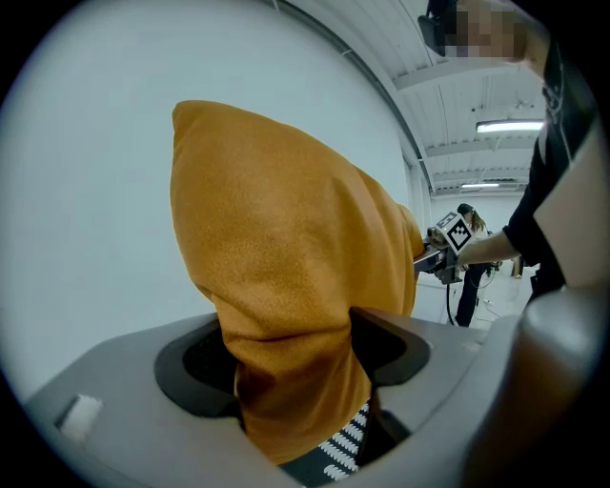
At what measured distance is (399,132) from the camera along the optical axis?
57.64 inches

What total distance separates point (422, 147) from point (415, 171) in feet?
1.86

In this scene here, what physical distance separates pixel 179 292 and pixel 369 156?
0.99 m

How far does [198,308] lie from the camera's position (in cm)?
25.7

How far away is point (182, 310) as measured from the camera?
0.770 feet

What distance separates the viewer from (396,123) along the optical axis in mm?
1294

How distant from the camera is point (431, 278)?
3.249ft

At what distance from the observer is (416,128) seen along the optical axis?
4.531ft

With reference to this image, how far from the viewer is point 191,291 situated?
249mm

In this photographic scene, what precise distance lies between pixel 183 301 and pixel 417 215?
329.4cm

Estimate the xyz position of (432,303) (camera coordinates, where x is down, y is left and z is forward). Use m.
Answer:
(0.534, -1.139, 0.969)

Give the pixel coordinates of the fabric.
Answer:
(286,315)

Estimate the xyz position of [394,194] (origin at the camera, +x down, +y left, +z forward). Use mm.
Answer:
(-374, -694, 968)

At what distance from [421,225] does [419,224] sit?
4.2 centimetres

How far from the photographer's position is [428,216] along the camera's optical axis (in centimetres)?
289.0

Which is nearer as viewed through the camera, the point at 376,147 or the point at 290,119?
the point at 290,119
